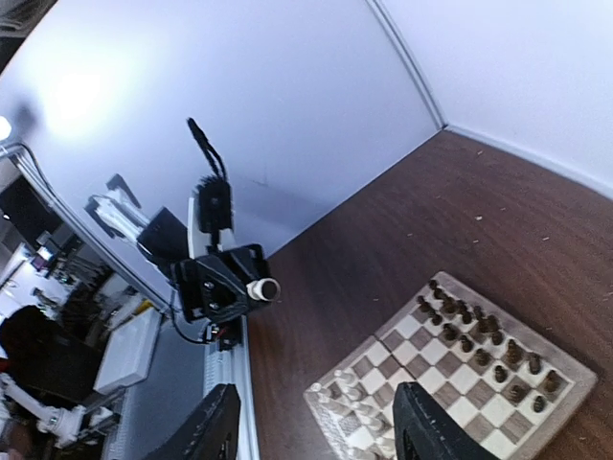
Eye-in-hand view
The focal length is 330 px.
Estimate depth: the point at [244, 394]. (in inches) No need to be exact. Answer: 22 inches
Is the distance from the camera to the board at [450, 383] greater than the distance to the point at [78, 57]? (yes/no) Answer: no
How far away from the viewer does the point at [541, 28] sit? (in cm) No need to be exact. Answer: 34 centimetres
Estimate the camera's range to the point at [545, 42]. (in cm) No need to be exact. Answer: 35 centimetres
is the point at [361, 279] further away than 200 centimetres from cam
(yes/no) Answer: no
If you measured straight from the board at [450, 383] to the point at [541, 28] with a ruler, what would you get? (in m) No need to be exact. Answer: 0.52 metres
